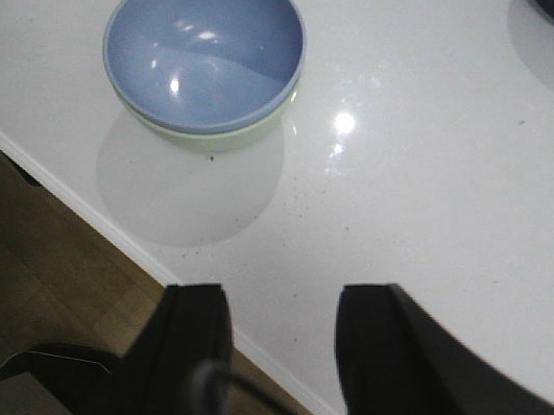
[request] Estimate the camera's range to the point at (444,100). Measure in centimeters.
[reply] It's roughly 41.3 cm from the lens.
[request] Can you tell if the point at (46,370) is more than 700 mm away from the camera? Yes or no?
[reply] yes
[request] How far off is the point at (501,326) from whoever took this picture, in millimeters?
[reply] It's 345 mm away.
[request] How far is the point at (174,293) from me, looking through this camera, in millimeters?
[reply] I'd say 110 mm.
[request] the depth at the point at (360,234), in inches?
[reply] Looks like 14.4 in.
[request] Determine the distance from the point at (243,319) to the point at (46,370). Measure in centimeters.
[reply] Estimated: 80.2 cm.
